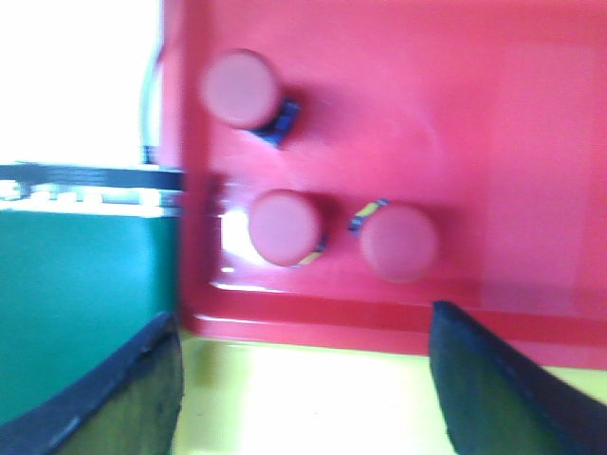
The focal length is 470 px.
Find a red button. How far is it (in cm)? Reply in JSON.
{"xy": [241, 85], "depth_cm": 22.3}
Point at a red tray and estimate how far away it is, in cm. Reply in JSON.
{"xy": [460, 109], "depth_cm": 29.5}
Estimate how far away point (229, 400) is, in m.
0.307
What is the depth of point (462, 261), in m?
0.296
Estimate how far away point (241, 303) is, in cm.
29.1
